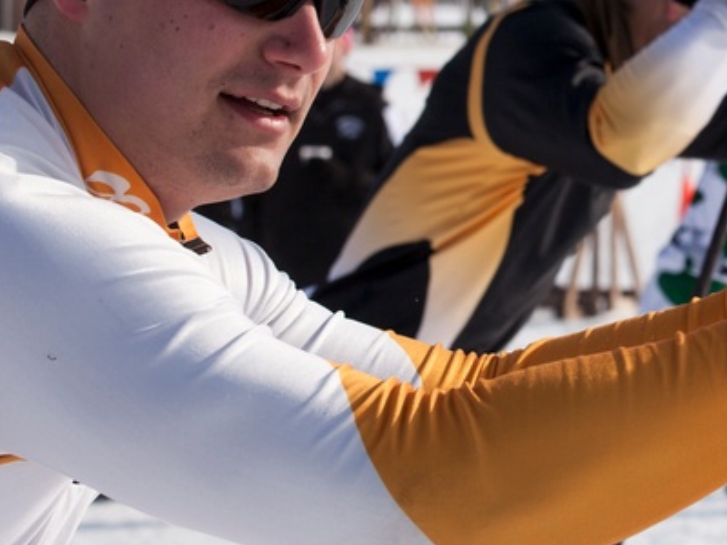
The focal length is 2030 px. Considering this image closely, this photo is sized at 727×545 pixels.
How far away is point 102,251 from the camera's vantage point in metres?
1.57

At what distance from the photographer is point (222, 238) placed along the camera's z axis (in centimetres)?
218

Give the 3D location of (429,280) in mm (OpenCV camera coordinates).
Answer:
(116, 14, 3561)

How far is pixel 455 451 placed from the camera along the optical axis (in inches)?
60.3

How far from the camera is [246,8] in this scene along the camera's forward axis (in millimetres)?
1877

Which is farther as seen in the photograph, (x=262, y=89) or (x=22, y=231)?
(x=262, y=89)

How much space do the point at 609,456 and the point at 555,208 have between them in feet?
7.06

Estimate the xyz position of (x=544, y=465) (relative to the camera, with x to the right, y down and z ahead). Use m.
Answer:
(0.14, 0.15, 1.52)

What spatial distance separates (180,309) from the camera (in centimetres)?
155

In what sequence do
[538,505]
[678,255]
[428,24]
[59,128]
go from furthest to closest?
[428,24] > [678,255] > [59,128] > [538,505]

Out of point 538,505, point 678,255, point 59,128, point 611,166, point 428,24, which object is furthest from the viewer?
point 428,24

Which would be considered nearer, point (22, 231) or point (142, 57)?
point (22, 231)

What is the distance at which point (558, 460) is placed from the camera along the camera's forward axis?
1.52m

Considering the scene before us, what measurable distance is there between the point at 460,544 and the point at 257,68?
0.56m

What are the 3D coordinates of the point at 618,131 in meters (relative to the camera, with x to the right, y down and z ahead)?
(0.43, -0.24, 3.40)

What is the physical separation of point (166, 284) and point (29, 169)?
19cm

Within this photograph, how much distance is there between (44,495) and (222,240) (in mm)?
393

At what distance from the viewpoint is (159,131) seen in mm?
1901

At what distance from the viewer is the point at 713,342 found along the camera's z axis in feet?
5.09

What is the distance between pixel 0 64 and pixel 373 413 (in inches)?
23.0

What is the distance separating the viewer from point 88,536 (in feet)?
27.3

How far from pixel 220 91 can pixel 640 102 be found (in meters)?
1.62
